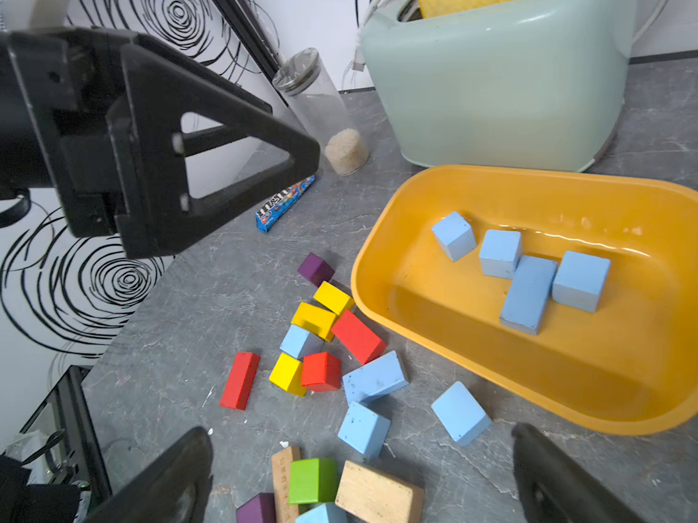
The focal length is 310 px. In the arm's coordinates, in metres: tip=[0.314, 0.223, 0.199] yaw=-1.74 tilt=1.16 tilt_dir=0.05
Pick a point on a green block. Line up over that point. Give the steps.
Green block: at (313, 480)
Where the gripper would land: (477, 484)
Error right in the image: about -0.125 m
Error up in the image: about 0.004 m
Image right, in the arm's axes = (cos(yaw), sin(yaw)) = (cos(-1.74), sin(-1.74)) = (-0.168, -0.986)
Image up, in the arm's axes = (-sin(yaw), cos(yaw)) = (0.986, -0.168)
Move = error right * image right + error up * image up = -0.125 * (-0.168, -0.986) + 0.004 * (0.986, -0.168) = (0.025, 0.123) m
New position = tip + move = (0.314, 0.223) + (0.025, 0.123) = (0.339, 0.346) m
Distance to move = sqrt(0.025^2 + 0.123^2) = 0.126 m
Lined up to begin with (within 0.02 m)? 0.126 >= 0.02, so no
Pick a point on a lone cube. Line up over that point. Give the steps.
Lone cube: at (460, 412)
Where the gripper would land: (477, 484)
Error right in the image: about 0.002 m
Error up in the image: about 0.040 m
Image right, in the arm's axes = (cos(yaw), sin(yaw)) = (cos(-1.74), sin(-1.74)) = (-0.168, -0.986)
Image up, in the arm's axes = (-sin(yaw), cos(yaw)) = (0.986, -0.168)
Move = error right * image right + error up * image up = 0.002 * (-0.168, -0.986) + 0.040 * (0.986, -0.168) = (0.039, -0.009) m
New position = tip + move = (0.314, 0.223) + (0.039, -0.009) = (0.353, 0.214) m
Distance to move = sqrt(0.039^2 + (-0.009)^2) = 0.040 m
Lined up to begin with (within 0.02 m)? 0.040 >= 0.02, so no
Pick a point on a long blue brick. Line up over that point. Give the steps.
Long blue brick: at (376, 376)
Where the gripper would land: (477, 484)
Error right in the image: about -0.072 m
Error up in the image: about 0.081 m
Image right, in the arm's axes = (cos(yaw), sin(yaw)) = (cos(-1.74), sin(-1.74)) = (-0.168, -0.986)
Image up, in the arm's axes = (-sin(yaw), cos(yaw)) = (0.986, -0.168)
Move = error right * image right + error up * image up = -0.072 * (-0.168, -0.986) + 0.081 * (0.986, -0.168) = (0.092, 0.057) m
New position = tip + move = (0.314, 0.223) + (0.092, 0.057) = (0.406, 0.280) m
Distance to move = sqrt(0.092^2 + 0.057^2) = 0.108 m
Lined up to begin with (within 0.02 m)? 0.108 >= 0.02, so no
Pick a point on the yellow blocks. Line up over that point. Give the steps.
Yellow blocks: at (315, 319)
Where the gripper would land: (477, 484)
Error right in the image: about -0.148 m
Error up in the image: about 0.153 m
Image right, in the arm's axes = (cos(yaw), sin(yaw)) = (cos(-1.74), sin(-1.74)) = (-0.168, -0.986)
Image up, in the arm's axes = (-sin(yaw), cos(yaw)) = (0.986, -0.168)
Move = error right * image right + error up * image up = -0.148 * (-0.168, -0.986) + 0.153 * (0.986, -0.168) = (0.176, 0.120) m
New position = tip + move = (0.314, 0.223) + (0.176, 0.120) = (0.490, 0.343) m
Distance to move = sqrt(0.176^2 + 0.120^2) = 0.213 m
Lined up to begin with (within 0.02 m)? 0.213 >= 0.02, so no
